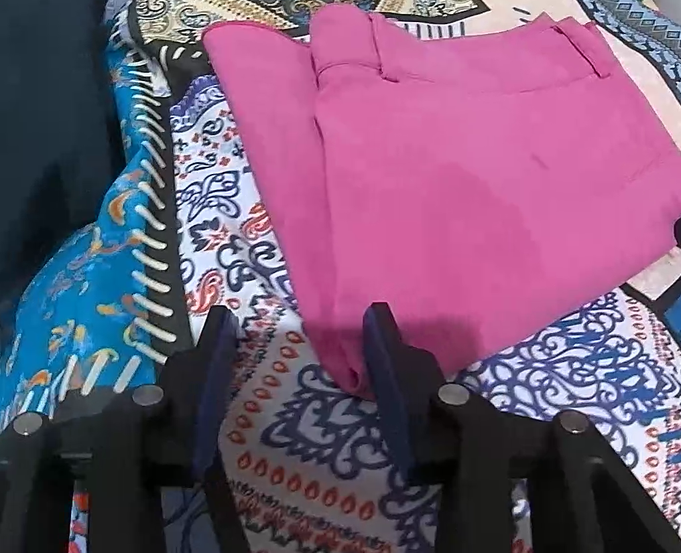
Prompt: How much further from the camera does the folded pants at (463, 186) appear to be than the spot at (533, 445)? (Unit: metres)
Response: 0.071 metres

Prompt: what depth is the spot at (165, 67) at
(Unit: metres)
Response: 0.177 metres

Prompt: which is deeper the spot at (602, 314) or the spot at (446, 461)
Response: the spot at (602, 314)

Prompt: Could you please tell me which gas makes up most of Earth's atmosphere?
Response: Nitrogen

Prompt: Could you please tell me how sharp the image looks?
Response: Slightly soft, but clear enough

Prompt: What distance separates the spot at (630, 223) from the camera? (Unit: metres)
Response: 0.152 metres

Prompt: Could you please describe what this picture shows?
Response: A folded pink garment with belt loops lies on a colourful patterned cloth, with the dark jaws of a gripper in the foreground.

